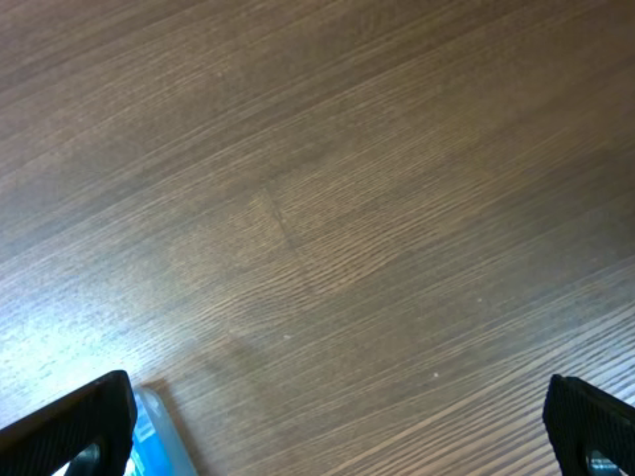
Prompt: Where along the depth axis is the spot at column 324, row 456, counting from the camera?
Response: 13.0 inches from the camera.

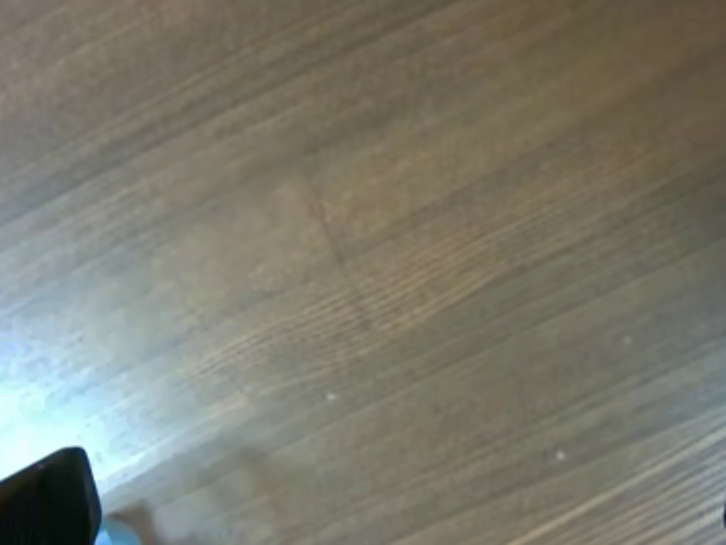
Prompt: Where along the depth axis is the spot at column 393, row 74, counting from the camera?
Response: 13.7 inches from the camera.

